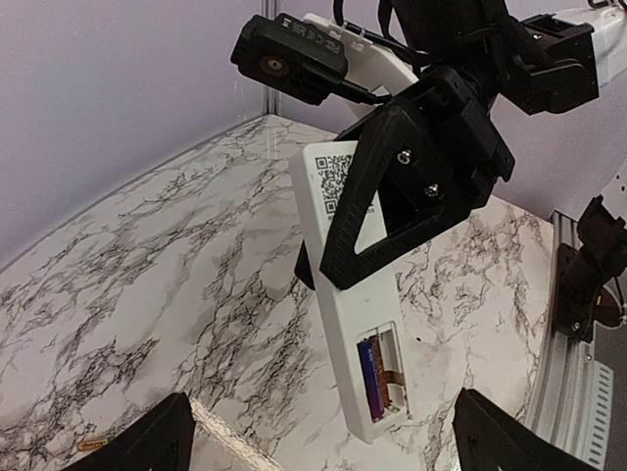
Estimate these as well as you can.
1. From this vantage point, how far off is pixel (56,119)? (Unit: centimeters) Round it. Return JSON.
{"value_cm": 40}
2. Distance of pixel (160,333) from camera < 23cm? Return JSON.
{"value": false}
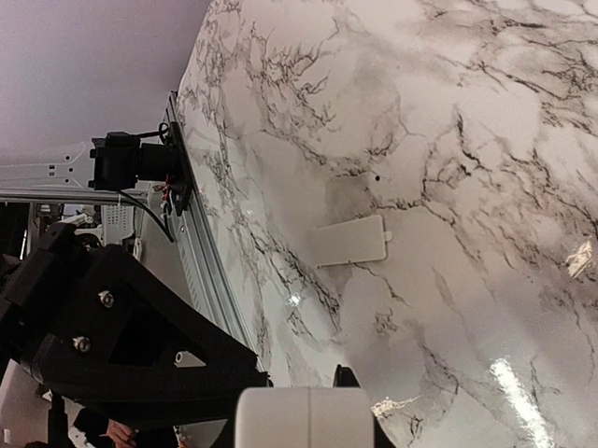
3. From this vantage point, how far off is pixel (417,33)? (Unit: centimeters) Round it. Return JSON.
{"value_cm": 14}
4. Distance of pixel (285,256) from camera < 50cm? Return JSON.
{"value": true}
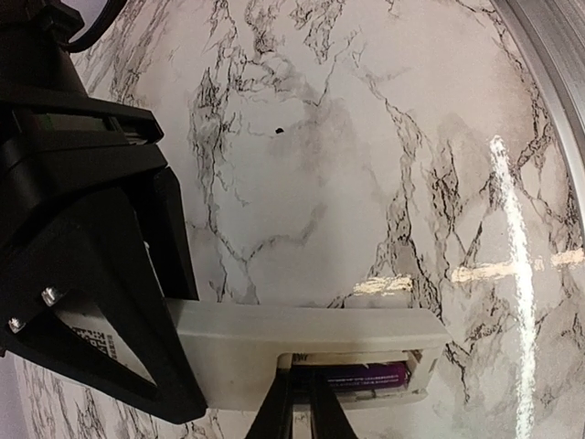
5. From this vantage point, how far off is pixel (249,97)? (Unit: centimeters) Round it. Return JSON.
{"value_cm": 19}
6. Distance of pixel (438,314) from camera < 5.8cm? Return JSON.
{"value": false}
